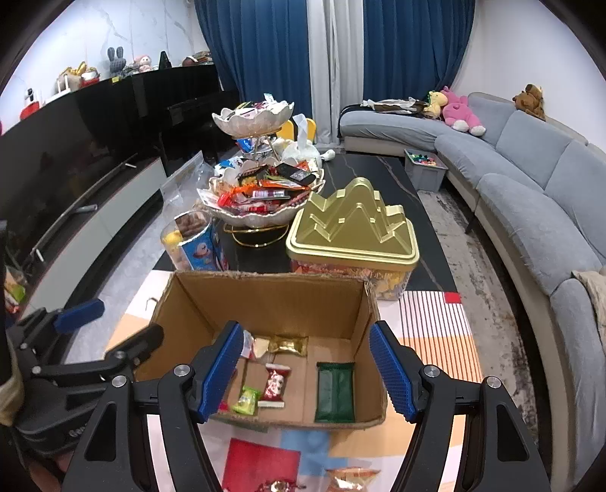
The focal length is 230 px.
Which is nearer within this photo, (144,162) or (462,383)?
(462,383)

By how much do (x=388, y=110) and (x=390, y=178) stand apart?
1313 millimetres

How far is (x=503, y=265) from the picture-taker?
93.0cm

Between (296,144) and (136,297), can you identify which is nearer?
(136,297)

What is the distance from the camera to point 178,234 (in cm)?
40.9

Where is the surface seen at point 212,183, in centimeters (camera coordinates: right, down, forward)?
(-22.8, -18.6, 51.2)

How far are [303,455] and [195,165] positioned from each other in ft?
2.185

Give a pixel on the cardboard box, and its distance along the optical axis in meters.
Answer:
(273,299), 0.274 meters

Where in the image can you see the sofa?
[530, 197]

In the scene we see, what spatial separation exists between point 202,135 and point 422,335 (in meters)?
2.060

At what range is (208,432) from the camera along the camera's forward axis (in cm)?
24.4

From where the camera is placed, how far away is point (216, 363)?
0.087 metres

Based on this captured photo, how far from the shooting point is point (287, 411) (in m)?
0.266

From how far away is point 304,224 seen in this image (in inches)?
13.98

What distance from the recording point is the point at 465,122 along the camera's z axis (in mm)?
1406

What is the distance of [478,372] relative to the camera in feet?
0.904

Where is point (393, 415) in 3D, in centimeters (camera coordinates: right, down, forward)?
(12.0, 21.4, 25.5)

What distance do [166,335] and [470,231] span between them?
1487 millimetres

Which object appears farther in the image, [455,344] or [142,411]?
[455,344]
